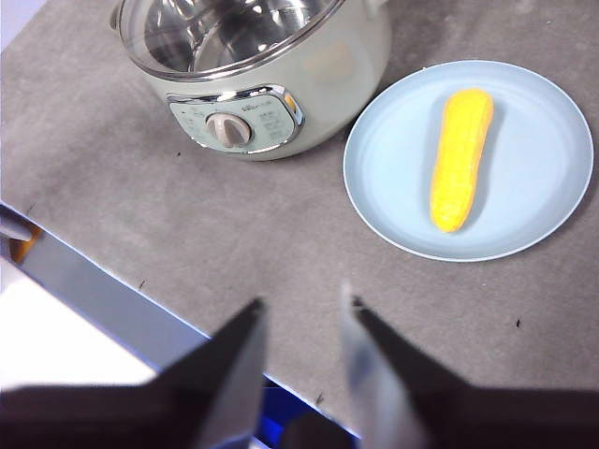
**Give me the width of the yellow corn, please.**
Around 3.3 cm, I'd say.

